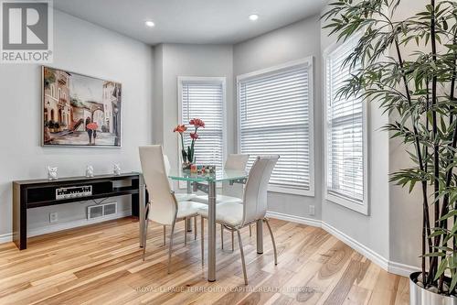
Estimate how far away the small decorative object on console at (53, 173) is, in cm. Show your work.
Endpoints: (52, 166), (52, 179)
Actual size ≈ 16.4 cm
Apparent size = 179 - 166 = 13 px
Focal length ≈ 250 px
Distance from the camera = focal length · actual size / apparent size = 250 · 16.4 / 13 = 315.4 cm
